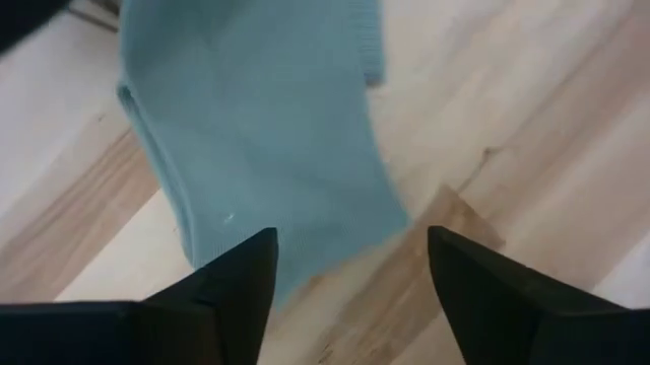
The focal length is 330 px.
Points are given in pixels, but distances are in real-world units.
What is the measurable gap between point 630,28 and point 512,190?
0.309ft

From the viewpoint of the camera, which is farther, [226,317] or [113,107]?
[113,107]

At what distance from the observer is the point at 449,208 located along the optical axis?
0.153 meters

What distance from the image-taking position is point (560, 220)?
15.3 centimetres

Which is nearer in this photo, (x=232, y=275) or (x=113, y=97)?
(x=232, y=275)

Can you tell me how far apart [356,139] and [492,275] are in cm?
9.4

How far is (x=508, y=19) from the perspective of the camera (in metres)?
0.153

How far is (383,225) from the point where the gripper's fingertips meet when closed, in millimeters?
46

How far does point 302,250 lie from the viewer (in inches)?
6.03

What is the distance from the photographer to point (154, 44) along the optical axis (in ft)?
0.500

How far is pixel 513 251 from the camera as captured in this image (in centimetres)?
15.3

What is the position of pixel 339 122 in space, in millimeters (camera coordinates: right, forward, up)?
(6, 153, 30)

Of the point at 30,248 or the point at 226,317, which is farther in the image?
the point at 30,248

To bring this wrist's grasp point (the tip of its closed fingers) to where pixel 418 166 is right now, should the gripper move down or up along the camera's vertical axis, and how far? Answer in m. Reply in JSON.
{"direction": "up", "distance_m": 0.028}

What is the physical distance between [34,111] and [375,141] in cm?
16.0

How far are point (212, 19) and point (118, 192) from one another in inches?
3.62

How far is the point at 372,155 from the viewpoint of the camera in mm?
153

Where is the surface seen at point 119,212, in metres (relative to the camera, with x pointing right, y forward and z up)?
(-0.097, 0.152, -0.012)

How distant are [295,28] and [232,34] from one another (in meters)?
0.030

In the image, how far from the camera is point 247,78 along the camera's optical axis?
153mm

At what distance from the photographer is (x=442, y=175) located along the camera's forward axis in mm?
153

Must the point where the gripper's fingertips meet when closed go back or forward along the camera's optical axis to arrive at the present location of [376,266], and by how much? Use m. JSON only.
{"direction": "forward", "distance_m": 0.043}

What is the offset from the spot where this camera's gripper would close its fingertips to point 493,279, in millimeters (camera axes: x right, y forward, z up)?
(26, -38, -1)

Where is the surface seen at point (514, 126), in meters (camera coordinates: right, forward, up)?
(0.088, 0.153, 0.028)

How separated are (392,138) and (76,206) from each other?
15.1cm
